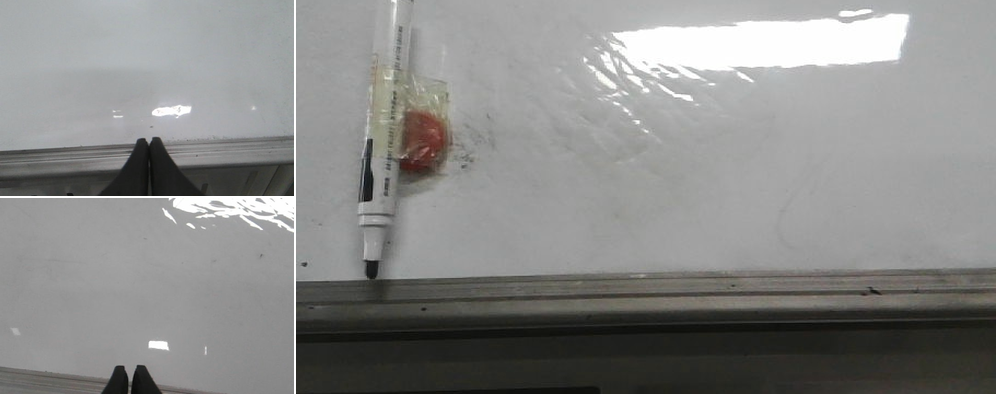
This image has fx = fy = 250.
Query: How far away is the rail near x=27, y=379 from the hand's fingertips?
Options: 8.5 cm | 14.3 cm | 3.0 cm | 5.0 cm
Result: 8.5 cm
